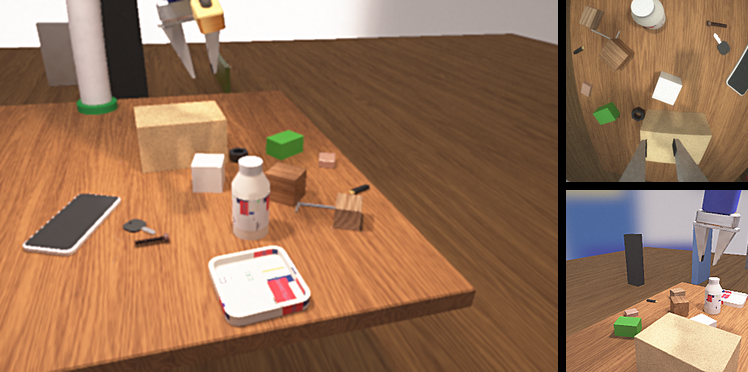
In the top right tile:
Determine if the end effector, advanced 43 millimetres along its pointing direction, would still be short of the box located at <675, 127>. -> Yes.
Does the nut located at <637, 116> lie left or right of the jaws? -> Pretty sure it's left.
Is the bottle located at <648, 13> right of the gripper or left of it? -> From what I can see, left.
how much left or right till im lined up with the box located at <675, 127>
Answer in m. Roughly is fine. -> About 0.05 metres right, I think.
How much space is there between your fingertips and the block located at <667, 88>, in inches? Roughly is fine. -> The fingertips are 5 inches from the block located at <667, 88>.
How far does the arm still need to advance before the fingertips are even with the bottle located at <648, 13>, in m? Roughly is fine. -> Around 0.09 metres forward.
